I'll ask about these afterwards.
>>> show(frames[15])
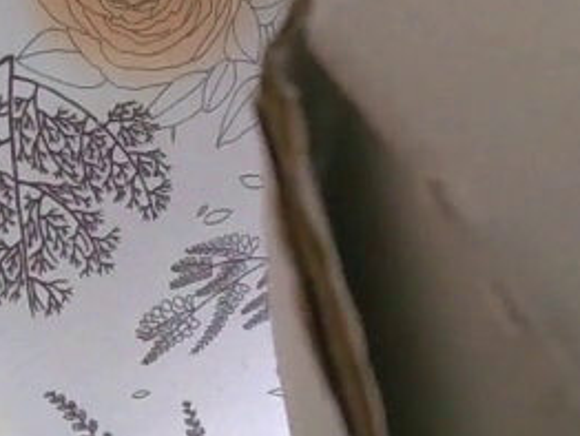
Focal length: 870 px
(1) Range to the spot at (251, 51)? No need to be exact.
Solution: 18 cm
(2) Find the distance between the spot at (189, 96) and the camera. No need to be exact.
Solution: 17 cm
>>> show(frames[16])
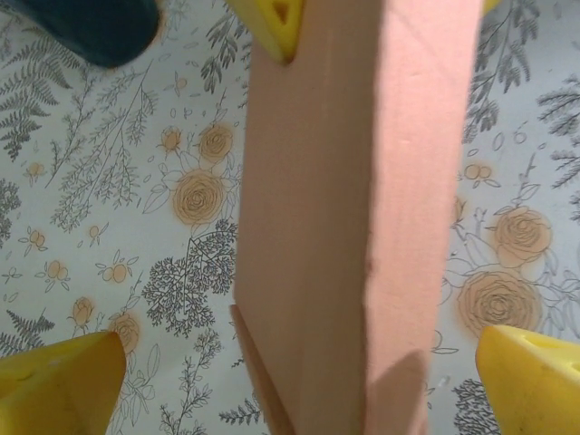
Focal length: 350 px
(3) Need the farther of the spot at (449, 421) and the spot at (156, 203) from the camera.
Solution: the spot at (156, 203)
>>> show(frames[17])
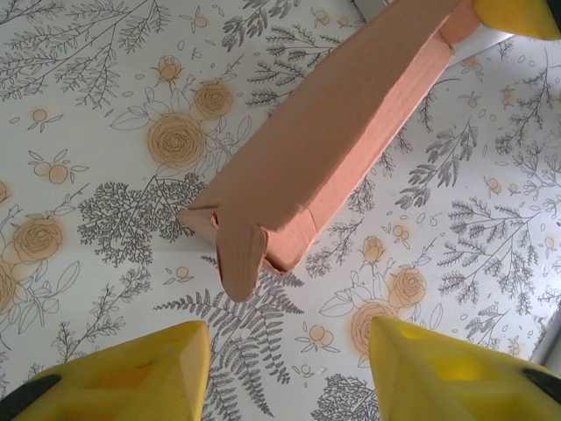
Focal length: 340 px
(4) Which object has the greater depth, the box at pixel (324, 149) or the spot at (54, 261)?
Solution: the spot at (54, 261)
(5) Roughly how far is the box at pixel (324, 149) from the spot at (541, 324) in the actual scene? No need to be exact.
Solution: 27 cm
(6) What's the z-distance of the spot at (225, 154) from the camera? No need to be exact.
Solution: 24 cm
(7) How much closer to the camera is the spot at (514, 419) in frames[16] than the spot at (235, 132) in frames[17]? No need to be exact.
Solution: 17 cm
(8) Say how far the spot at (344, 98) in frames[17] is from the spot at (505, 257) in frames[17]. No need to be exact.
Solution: 23 cm
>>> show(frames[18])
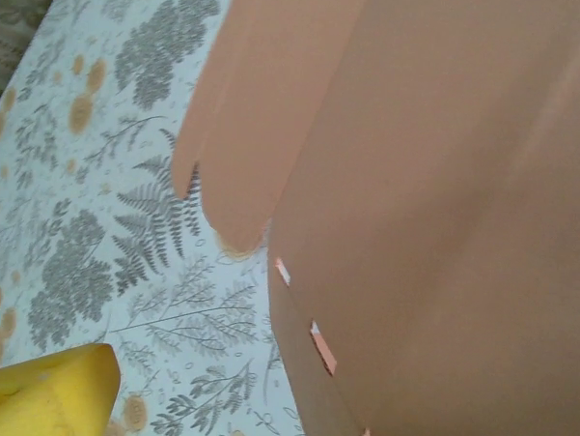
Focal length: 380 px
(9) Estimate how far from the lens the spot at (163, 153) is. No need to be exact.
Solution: 31 cm
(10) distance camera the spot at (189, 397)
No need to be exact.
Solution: 27 cm
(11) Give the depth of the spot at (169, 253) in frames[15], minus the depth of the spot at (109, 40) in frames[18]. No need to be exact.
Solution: -19 cm
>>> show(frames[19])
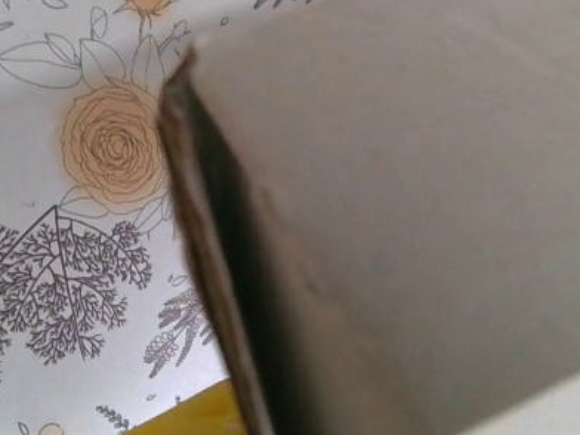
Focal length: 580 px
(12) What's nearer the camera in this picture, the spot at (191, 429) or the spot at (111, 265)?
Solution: the spot at (191, 429)
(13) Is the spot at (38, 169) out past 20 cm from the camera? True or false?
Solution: false
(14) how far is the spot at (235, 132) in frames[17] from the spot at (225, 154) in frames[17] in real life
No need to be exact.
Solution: 2 cm
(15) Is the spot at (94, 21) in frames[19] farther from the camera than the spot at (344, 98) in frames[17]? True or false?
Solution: true
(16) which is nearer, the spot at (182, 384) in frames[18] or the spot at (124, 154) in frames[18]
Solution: the spot at (182, 384) in frames[18]
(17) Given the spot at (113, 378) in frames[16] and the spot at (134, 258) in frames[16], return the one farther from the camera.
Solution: the spot at (134, 258) in frames[16]
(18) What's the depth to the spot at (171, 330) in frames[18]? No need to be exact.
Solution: 29 cm
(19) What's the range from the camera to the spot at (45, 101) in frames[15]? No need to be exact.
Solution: 16 cm
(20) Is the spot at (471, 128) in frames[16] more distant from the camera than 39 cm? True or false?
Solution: false
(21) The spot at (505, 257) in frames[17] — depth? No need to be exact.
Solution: 28 cm
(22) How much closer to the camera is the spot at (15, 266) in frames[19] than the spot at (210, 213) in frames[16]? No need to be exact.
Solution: 8 cm
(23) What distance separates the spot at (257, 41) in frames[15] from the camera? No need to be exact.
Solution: 18 cm
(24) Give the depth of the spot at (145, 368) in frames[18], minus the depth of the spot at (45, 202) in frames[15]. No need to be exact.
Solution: 14 cm
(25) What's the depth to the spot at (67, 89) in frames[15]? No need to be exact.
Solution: 16 cm
